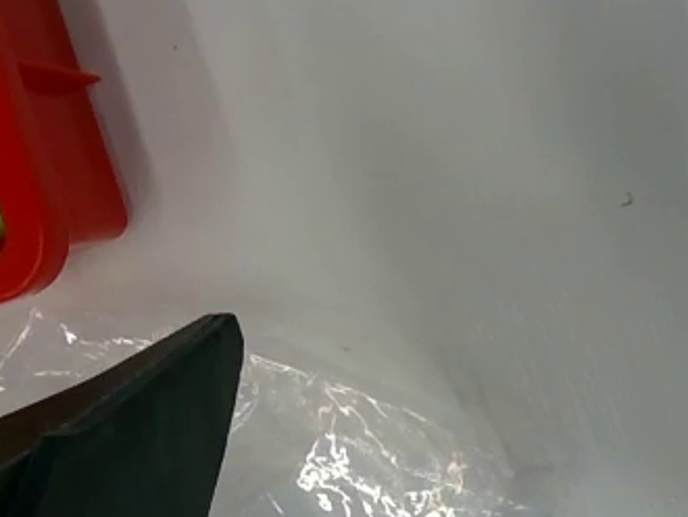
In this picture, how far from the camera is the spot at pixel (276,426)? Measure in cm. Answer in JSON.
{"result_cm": 32.9}
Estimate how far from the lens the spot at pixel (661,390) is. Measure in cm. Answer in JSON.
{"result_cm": 28.2}
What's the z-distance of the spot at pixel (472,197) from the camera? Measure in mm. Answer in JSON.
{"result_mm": 298}
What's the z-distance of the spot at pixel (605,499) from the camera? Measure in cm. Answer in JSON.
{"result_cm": 29.2}
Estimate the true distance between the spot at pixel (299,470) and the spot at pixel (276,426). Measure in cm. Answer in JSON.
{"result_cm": 1.9}
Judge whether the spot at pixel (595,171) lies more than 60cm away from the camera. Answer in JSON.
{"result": false}
